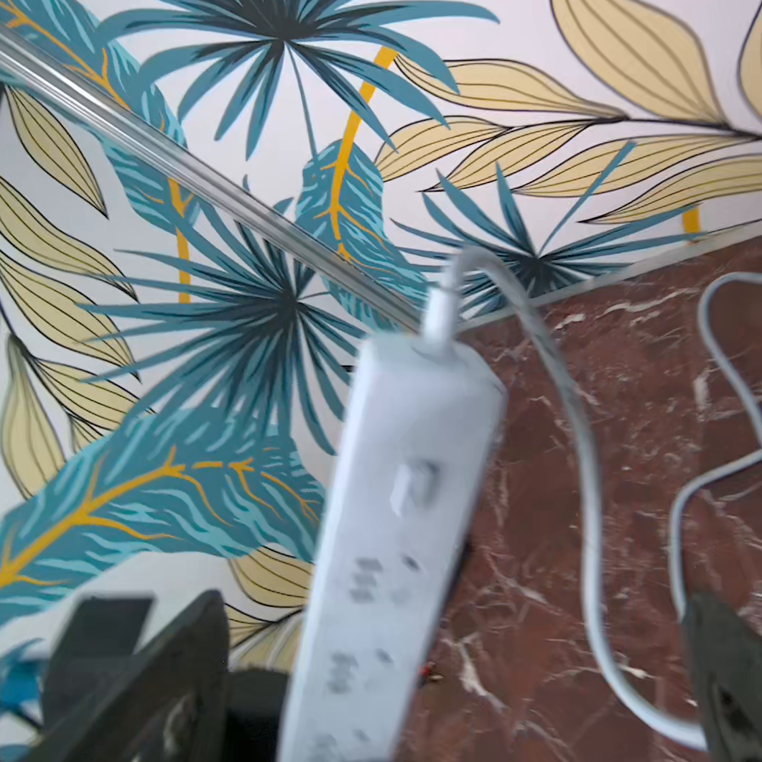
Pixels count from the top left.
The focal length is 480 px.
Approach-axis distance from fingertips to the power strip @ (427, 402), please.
Roughly 54 millimetres.
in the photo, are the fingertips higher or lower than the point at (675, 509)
Lower.
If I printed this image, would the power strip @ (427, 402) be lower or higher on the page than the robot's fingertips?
Higher.
